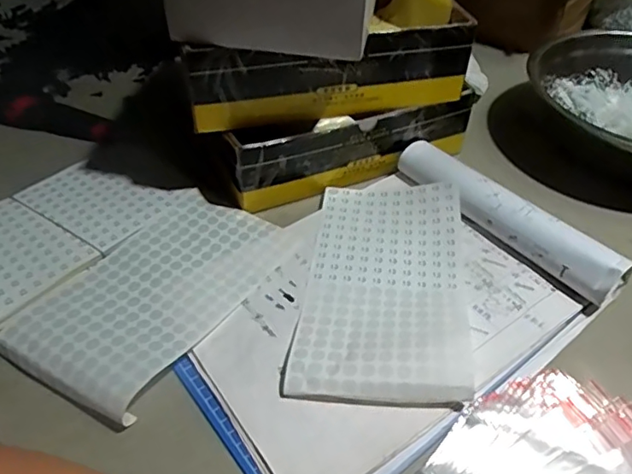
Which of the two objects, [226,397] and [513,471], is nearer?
[513,471]

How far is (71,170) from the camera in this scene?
0.508 meters

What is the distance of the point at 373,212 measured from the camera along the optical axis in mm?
484

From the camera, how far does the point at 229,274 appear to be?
1.416 feet

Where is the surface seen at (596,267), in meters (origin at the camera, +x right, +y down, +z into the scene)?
(0.212, 0.023, 0.401)

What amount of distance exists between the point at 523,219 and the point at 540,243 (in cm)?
2.5

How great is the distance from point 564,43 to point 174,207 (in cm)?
45.6

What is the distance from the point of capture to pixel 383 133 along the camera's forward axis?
49.3 centimetres

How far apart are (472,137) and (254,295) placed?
32.1 centimetres

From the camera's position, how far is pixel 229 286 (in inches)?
16.62

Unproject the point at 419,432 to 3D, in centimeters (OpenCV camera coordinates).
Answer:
(6.7, 12.6, 34.3)

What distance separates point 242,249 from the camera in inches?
17.83

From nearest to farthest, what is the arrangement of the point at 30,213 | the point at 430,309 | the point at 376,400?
the point at 376,400, the point at 430,309, the point at 30,213

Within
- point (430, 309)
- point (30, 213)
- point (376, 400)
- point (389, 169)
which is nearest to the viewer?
point (376, 400)

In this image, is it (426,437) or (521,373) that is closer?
(426,437)

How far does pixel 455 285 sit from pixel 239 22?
0.869 ft

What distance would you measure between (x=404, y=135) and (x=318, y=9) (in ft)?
0.525

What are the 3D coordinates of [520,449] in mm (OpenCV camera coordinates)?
(127, 132, 329)

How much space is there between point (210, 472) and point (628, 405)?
0.296 m

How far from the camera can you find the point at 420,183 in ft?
1.616

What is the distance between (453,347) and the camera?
360 millimetres

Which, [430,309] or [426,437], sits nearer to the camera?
[426,437]

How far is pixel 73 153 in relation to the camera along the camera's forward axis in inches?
22.20
